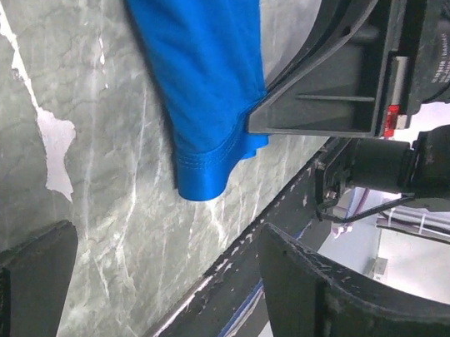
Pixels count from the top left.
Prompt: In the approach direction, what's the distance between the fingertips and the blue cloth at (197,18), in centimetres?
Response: 7.4 cm.

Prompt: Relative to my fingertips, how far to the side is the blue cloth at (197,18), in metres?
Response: Right by 0.013 m.

